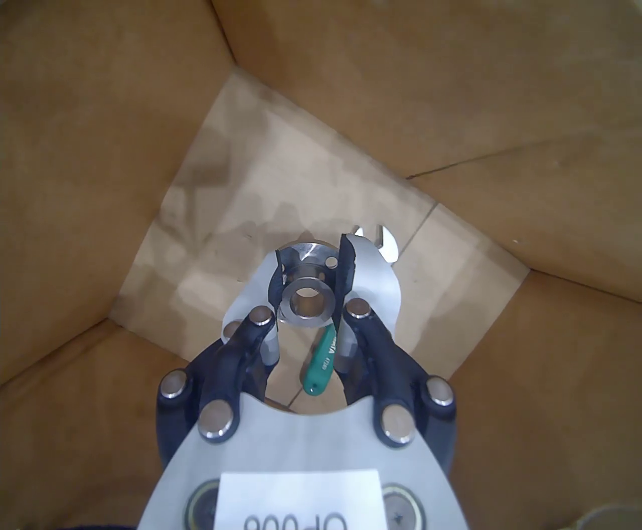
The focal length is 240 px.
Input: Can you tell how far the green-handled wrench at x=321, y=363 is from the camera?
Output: 19.8 cm.
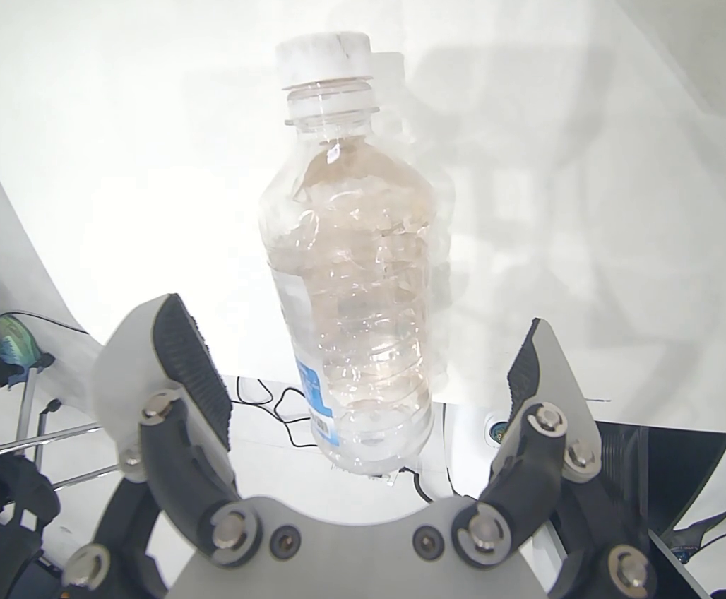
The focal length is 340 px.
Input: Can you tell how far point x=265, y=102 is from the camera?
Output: 14.6 cm.
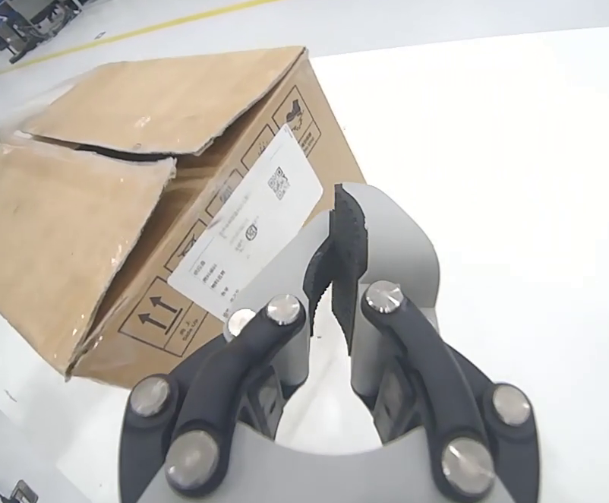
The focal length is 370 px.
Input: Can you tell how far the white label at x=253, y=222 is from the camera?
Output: 25.0 cm.
